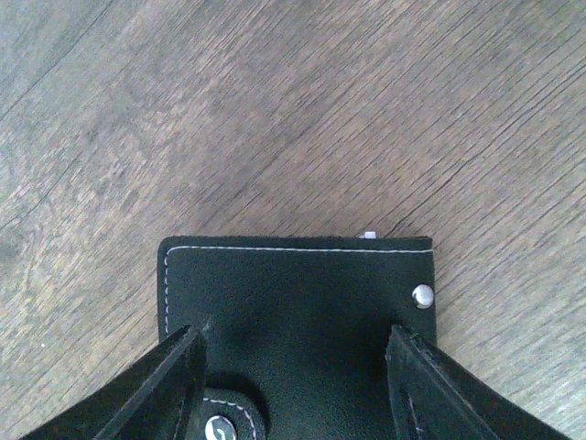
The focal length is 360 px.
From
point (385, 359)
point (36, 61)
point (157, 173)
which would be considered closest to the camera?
point (385, 359)

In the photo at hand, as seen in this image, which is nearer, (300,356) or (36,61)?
(300,356)

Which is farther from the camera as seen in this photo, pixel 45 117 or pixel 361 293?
pixel 45 117

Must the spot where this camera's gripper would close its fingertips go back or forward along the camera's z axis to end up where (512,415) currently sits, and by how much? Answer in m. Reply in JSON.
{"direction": "back", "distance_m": 0.040}

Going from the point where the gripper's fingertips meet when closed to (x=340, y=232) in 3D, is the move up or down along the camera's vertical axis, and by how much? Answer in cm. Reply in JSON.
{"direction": "up", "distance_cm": 3.1}

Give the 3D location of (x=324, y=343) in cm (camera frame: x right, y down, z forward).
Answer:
(0.9, 3.3, 9.4)

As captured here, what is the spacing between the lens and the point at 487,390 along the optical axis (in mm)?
62

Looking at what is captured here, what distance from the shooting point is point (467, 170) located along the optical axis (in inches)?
4.02

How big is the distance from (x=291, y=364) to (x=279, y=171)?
0.197 ft

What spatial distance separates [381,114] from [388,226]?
0.04m

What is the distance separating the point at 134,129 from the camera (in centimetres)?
13.9

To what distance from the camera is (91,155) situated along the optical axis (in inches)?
5.73

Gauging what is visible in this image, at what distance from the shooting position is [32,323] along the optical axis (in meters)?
0.15

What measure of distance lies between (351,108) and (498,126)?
1.68 inches

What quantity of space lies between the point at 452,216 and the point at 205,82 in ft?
0.32

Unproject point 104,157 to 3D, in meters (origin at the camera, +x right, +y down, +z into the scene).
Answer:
(-0.075, -0.025, 0.143)

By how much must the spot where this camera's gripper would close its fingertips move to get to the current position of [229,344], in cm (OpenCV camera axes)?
(-1.9, 0.0, 0.4)

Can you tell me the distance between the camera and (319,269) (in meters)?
0.10

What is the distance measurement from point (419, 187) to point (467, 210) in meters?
0.01

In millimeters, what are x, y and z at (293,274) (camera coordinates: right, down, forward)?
(1, 15, 96)

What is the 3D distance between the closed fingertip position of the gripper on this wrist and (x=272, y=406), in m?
0.02

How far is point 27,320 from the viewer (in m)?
0.15

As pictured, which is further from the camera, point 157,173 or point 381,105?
point 157,173

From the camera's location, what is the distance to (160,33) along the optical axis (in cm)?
13.7

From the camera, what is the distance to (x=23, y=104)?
0.523ft

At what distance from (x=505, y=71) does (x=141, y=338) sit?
150 millimetres

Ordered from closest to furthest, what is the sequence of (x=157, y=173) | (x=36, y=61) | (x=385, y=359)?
(x=385, y=359)
(x=157, y=173)
(x=36, y=61)
